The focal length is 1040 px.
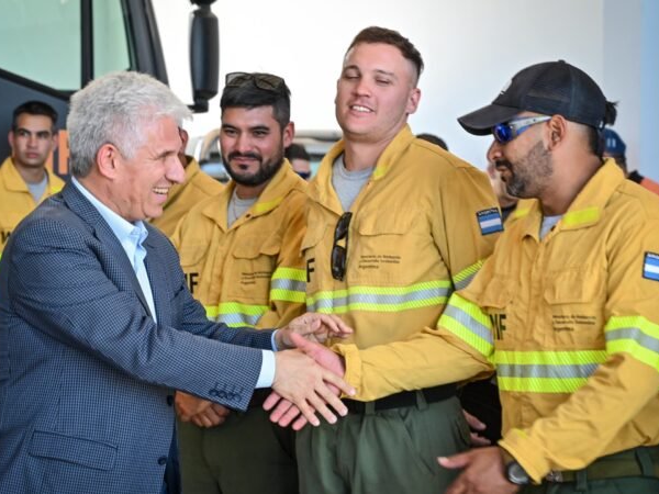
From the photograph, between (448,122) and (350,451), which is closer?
(350,451)

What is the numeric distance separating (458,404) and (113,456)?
40.7 inches

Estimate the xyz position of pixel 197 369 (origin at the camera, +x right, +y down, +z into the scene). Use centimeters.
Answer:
(-32, 30, 252)

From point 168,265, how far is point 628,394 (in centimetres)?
129

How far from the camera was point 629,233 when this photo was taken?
2.39 m

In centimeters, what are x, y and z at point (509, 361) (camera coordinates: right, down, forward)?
(45, 29, 260)

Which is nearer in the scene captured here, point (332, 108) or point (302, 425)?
point (302, 425)

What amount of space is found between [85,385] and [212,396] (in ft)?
1.01

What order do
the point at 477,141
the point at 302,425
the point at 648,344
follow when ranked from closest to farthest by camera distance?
the point at 648,344 → the point at 302,425 → the point at 477,141

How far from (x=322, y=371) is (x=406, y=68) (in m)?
1.01

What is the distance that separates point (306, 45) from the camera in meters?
10.5

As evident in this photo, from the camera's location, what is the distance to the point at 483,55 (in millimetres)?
9617

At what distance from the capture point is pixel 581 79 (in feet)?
8.64

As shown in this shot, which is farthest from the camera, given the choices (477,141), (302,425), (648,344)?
(477,141)

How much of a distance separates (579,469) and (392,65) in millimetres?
1359

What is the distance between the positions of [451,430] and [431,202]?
2.15 ft

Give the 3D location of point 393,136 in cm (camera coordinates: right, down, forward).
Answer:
(20, -34, 317)

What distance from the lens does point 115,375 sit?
2.52m

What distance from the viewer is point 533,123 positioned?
8.61 feet

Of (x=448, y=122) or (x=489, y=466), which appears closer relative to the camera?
(x=489, y=466)

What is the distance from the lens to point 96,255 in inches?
99.2

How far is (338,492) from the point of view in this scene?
2.96 meters

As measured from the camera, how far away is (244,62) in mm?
10535
